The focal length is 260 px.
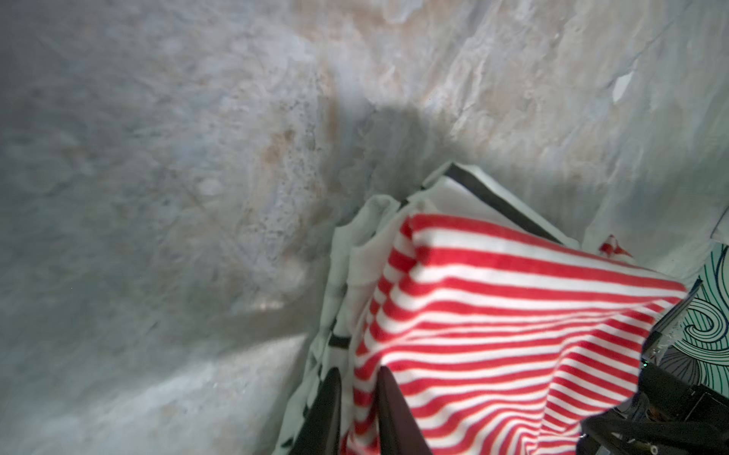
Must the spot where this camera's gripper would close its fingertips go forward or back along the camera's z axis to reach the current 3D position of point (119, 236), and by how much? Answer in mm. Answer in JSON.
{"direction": "back", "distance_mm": 23}

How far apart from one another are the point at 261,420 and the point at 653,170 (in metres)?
0.351

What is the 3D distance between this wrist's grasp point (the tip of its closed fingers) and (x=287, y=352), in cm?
3.5

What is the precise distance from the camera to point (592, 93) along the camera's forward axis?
149 millimetres

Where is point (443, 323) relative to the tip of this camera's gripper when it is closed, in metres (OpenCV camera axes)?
(0.032, -0.018, 0.003)

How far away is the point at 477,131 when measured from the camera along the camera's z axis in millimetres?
118

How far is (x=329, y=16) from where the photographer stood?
77 mm

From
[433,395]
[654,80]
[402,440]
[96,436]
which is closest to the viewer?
[402,440]

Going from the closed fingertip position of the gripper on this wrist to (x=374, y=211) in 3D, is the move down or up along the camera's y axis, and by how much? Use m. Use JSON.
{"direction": "up", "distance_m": 0.059}

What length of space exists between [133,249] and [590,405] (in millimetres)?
277

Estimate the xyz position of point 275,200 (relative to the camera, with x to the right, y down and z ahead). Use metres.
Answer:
(-0.029, -0.010, 0.087)

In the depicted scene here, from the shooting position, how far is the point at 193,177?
7.5 cm

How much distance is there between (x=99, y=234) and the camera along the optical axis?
0.227ft

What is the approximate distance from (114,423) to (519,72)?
0.682ft

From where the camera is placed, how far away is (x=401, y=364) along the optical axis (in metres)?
0.101

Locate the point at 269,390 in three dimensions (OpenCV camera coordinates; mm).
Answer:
(-40, 65, 113)

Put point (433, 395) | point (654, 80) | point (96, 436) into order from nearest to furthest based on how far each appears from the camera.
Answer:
point (96, 436)
point (433, 395)
point (654, 80)

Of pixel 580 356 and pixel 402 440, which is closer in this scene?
pixel 402 440

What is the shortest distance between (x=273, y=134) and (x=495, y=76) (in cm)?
10.0

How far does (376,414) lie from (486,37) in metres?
0.138

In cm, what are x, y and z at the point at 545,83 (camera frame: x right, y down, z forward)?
(9.4, -7.0, 12.9)

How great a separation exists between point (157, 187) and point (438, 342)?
0.109 metres

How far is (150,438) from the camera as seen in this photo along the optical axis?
0.311ft

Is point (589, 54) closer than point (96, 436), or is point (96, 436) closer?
point (96, 436)

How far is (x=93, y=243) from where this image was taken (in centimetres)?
6.9

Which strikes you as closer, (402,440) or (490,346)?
(402,440)

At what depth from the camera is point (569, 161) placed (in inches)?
6.36
